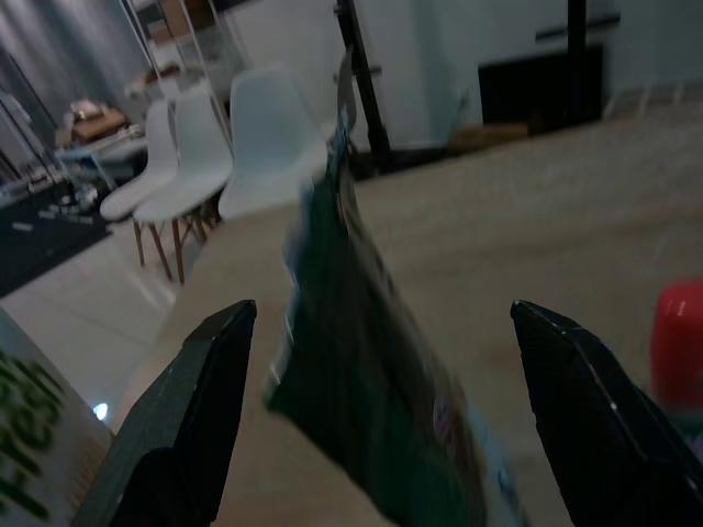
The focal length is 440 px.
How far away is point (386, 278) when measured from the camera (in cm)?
12.1

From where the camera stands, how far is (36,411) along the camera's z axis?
159mm

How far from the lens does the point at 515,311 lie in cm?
11.0

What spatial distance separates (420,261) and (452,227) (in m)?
0.06

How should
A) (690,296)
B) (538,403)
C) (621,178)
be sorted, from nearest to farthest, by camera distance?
(538,403) < (690,296) < (621,178)

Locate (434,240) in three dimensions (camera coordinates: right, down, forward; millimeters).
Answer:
(80, -20, 421)

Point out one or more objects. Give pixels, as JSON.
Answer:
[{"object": "green snack bag", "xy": [368, 384]}]

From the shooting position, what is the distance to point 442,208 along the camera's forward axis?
1.543ft

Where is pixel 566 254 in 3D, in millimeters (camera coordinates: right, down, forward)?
(173, -7, 351)

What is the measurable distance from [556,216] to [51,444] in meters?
0.40

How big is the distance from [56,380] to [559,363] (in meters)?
0.19

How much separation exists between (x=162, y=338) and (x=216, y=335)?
36.2 centimetres

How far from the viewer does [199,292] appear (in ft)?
1.53

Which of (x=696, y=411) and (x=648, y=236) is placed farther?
(x=648, y=236)

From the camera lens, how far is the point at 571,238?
1.198ft

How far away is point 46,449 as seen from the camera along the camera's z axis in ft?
0.50

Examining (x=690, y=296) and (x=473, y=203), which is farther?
(x=473, y=203)

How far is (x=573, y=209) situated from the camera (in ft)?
1.32
